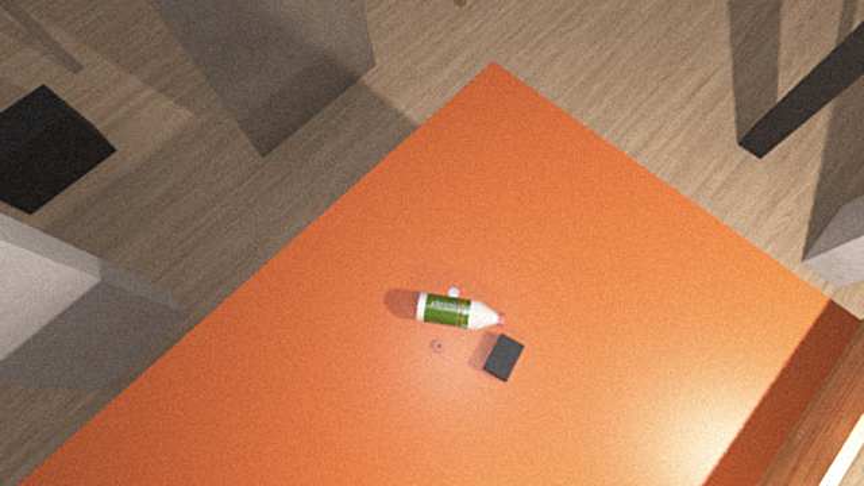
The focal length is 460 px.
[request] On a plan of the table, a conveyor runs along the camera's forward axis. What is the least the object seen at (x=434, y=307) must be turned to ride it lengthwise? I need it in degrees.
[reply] 75
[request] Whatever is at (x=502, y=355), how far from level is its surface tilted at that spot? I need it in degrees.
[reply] 0
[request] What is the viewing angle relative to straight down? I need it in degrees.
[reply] 21
